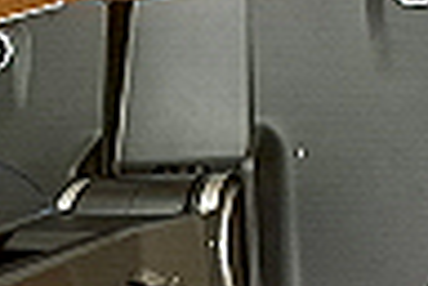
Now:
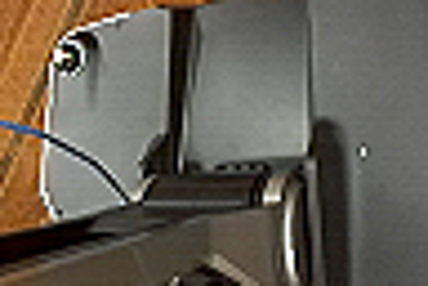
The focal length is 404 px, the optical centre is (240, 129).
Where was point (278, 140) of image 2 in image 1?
[217, 141]
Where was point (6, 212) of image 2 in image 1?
out of view
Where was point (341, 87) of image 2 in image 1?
[279, 89]
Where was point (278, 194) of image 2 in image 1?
[216, 198]
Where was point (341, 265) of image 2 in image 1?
[277, 267]
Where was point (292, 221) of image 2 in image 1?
[229, 224]
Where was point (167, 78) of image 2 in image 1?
[102, 75]
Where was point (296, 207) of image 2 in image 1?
[234, 209]
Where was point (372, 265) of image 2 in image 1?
[307, 266]
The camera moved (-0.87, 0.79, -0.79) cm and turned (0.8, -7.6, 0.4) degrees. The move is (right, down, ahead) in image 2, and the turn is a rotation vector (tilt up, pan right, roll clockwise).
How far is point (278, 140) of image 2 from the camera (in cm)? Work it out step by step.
Same point in image 1: (217, 141)
Lens distortion: small
With the camera's turn undone = (217, 141) rotated by (-0.8, 7.6, -0.4) degrees = (271, 147)
Shift in x = 271 - 278 = -7 px, too small to triangulate
Estimated depth ~ 47.3 cm
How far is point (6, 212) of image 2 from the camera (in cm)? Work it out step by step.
Same point in image 1: out of view, so can't triangulate
Estimated depth ~ 105.5 cm
